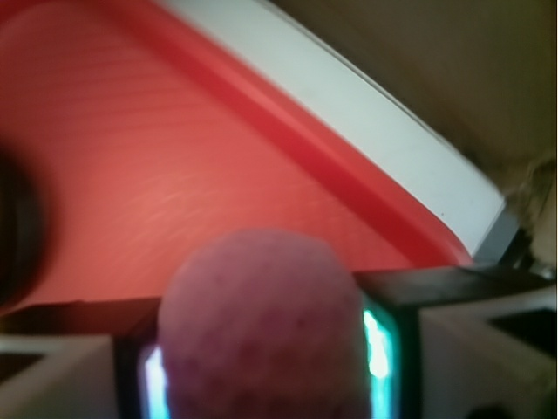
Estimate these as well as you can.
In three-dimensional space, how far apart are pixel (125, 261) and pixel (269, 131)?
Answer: They're about 84 millimeters apart.
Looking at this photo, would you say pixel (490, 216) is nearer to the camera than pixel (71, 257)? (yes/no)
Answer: No
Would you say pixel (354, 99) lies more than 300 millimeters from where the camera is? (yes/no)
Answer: No
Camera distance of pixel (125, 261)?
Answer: 122 millimeters or so.
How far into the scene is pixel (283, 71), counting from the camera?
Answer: Somewhere near 140 millimeters.
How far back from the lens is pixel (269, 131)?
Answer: Looks like 126 millimeters.
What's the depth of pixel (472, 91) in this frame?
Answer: It's roughly 125 millimeters from the lens.
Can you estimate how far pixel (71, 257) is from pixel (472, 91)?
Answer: My estimate is 195 millimeters.
